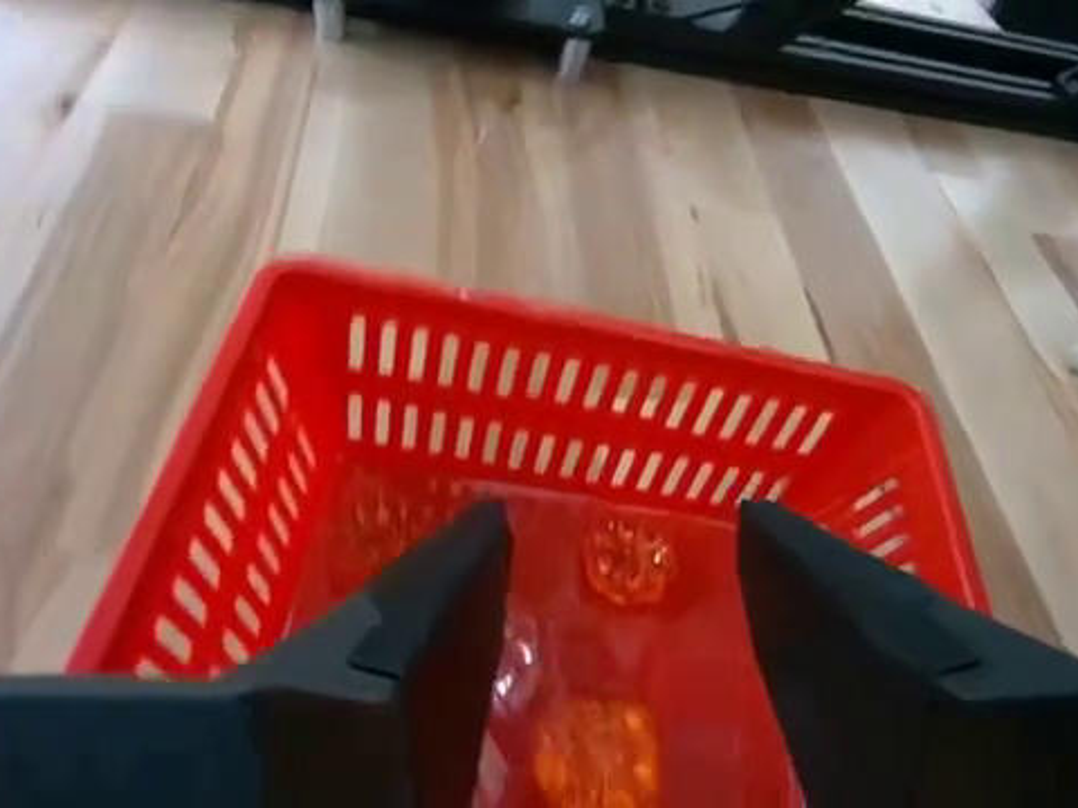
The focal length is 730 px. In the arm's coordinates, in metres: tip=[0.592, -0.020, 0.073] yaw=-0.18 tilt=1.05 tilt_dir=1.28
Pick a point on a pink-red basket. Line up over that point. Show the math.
Pink-red basket: pixel (293, 474)
Spot straight below the gripper: (550, 699)
Error right in the image ≈ -0.063 m
Error up in the image ≈ 0.037 m
Image right, in the arm's axes = (cos(yaw), sin(yaw)) = (cos(-0.18), sin(-0.18)) = (0.984, -0.179)
Image up, in the arm's axes = (-sin(yaw), cos(yaw)) = (0.179, 0.984)
Move = error right × image right + error up × image up = -0.063 × (0.984, -0.179) + 0.037 × (0.179, 0.984) = (-0.055, 0.048) m
Target = tip + move = (0.592, -0.020) + (-0.055, 0.048) = (0.537, 0.028) m
Length of the move = √((-0.055)² + 0.048²) = 0.073 m
Lined up already (within 0.02 m)? 0.073 ≥ 0.02, so no
